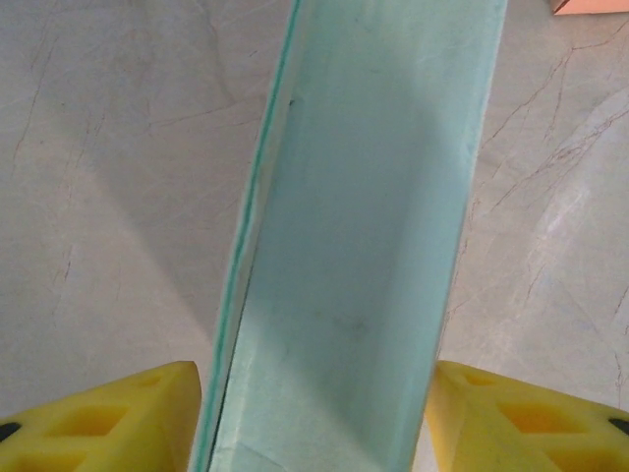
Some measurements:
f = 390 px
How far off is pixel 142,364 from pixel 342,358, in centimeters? I get 14.7cm.
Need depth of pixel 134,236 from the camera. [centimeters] About 18.4cm from the camera.
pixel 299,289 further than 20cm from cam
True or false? False.
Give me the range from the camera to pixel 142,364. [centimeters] 18.1cm.
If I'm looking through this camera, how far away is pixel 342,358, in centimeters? It's about 6.8cm away.
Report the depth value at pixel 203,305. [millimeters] Depth: 181mm.
